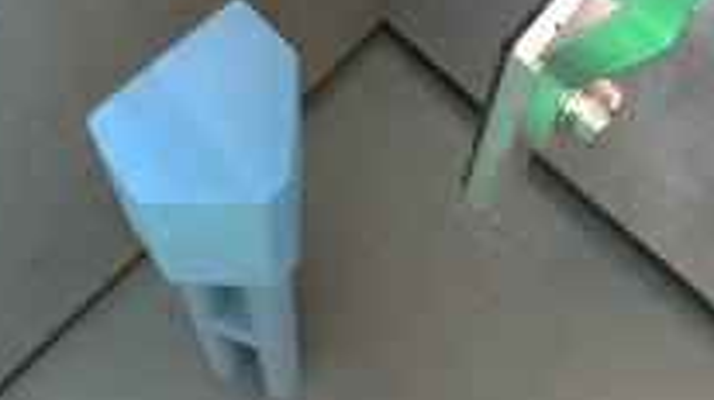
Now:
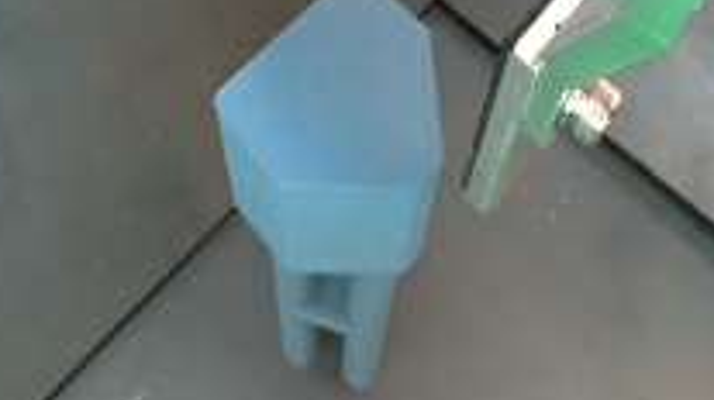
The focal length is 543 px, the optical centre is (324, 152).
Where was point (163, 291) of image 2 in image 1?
[100, 303]
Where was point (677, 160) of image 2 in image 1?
[606, 180]
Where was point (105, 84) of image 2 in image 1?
[40, 105]
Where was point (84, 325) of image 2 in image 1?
[18, 335]
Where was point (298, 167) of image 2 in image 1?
[155, 183]
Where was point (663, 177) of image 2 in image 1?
[593, 197]
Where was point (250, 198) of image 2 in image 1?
[130, 212]
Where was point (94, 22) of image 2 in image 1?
[31, 47]
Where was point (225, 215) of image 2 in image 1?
hidden
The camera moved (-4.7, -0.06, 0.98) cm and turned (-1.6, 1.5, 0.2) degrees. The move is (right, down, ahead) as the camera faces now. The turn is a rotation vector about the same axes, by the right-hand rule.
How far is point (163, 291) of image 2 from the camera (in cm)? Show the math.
In image 1: (100, 303)
Lens distortion: small, but non-square pixels can throw off triangulation
Estimated depth ~ 29.2 cm
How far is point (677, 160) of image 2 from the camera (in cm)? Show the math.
In image 1: (606, 180)
Lens distortion: small
Corrected for the turn = (606, 180) rotated by (1.6, -1.5, -0.2) degrees = (588, 164)
Parallax in x = 588 - 677 = -89 px
Pixels from centre = 588 - 324 = 264 px
Depth = (focal length * move right - pixels from centre * move ahead) / parallax = (543 * (-4.7) - 264 * 0.98) / (-89) = (-2552.1 - 258.72) / (-89) = -2810.82 / (-89) = 31.6 cm
